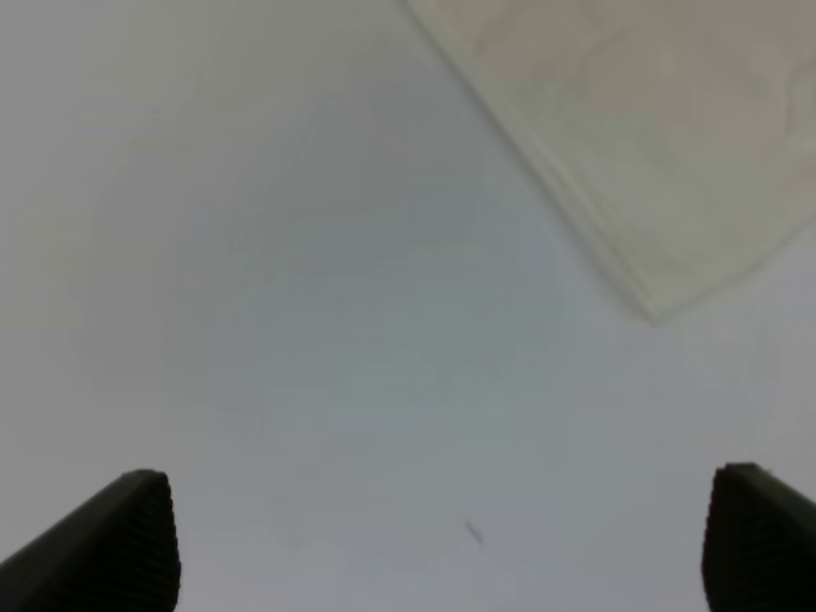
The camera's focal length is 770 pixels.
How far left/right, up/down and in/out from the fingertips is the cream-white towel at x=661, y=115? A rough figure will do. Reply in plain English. 7 cm to the right, 4 cm up and 14 cm forward to reach the cream-white towel.
